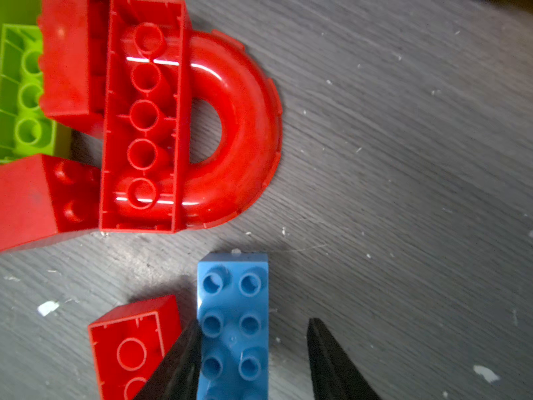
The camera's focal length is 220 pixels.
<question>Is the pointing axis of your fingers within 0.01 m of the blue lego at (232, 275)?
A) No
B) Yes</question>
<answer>A</answer>
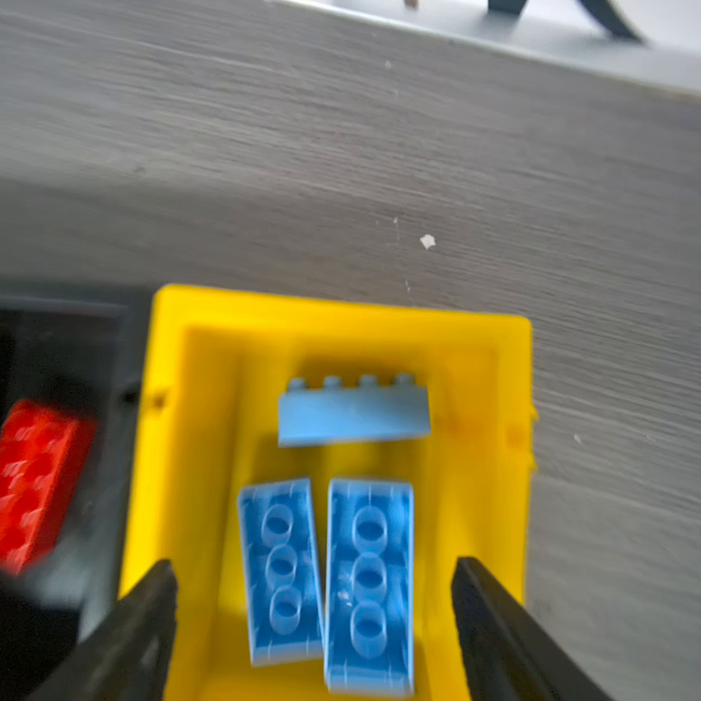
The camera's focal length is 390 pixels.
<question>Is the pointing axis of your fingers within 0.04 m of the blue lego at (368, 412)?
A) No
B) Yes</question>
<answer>B</answer>
